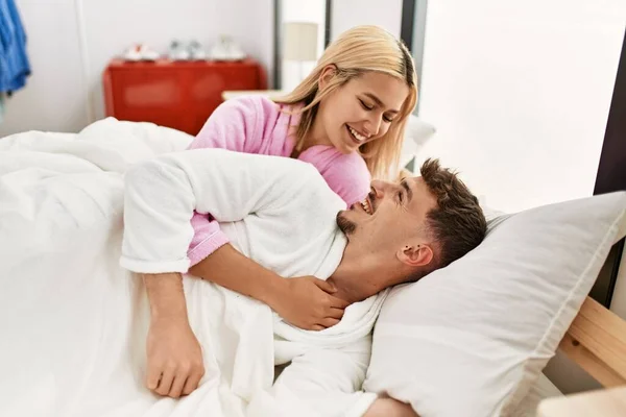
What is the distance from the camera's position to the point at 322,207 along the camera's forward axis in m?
1.12

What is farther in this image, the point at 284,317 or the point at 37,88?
the point at 37,88

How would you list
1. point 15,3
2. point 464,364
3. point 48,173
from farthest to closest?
1. point 15,3
2. point 48,173
3. point 464,364

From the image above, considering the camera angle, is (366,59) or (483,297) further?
(366,59)

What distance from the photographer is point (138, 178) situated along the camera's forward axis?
1.00 metres

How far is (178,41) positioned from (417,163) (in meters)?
2.63

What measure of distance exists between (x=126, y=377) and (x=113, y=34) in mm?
3591

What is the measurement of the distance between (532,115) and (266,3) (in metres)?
2.91

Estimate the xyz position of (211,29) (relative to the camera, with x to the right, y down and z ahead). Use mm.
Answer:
(-773, -1359, 4090)

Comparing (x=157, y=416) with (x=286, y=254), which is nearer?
(x=157, y=416)

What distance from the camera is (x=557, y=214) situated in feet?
2.83

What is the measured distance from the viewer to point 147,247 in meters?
0.96

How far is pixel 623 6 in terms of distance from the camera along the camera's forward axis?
1.13 metres

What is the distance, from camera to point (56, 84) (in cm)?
391

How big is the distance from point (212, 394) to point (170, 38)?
3.65 meters

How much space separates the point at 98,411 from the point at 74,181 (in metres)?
0.47

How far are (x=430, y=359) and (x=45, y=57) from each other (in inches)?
153

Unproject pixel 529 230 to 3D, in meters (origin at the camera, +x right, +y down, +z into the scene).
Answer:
(0.35, 0.04, 0.88)

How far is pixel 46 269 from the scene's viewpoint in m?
0.93

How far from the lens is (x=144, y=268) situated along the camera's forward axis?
0.96 m

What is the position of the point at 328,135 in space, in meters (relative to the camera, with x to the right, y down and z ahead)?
(0.04, -0.20, 1.48)

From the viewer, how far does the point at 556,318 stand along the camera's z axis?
0.80m

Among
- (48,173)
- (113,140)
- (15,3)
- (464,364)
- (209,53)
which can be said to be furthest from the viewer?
(209,53)
